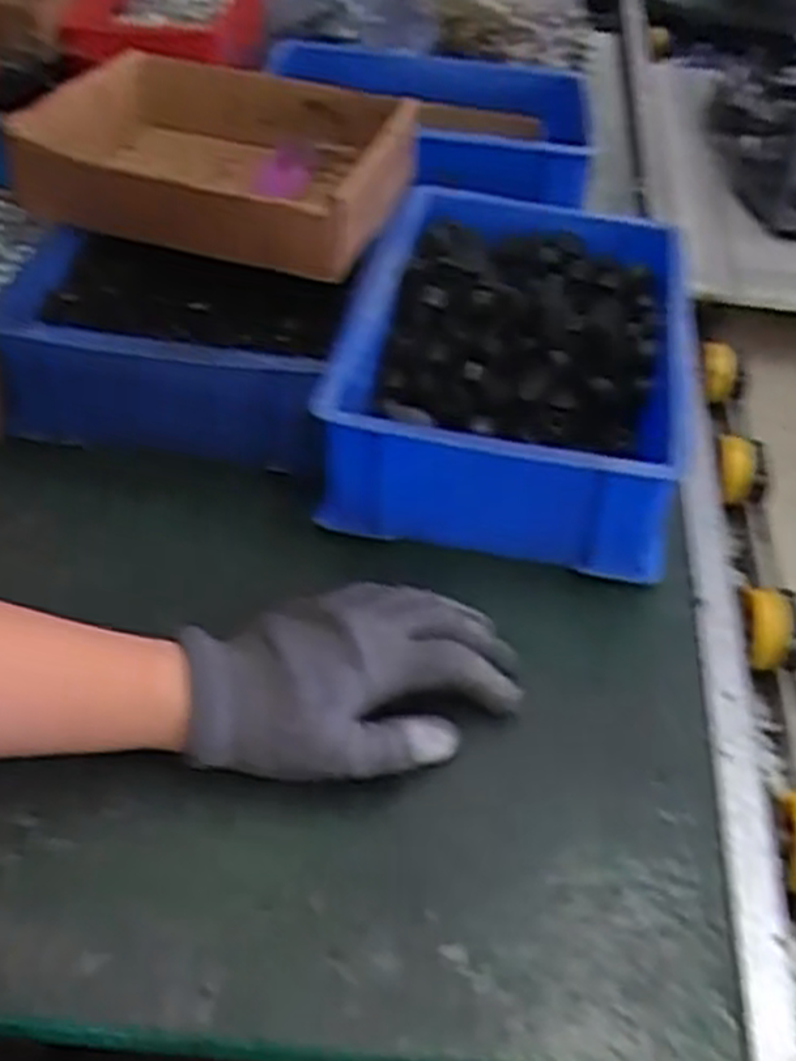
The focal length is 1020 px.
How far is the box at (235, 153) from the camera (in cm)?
68.3
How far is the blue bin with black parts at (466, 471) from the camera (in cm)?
65.5
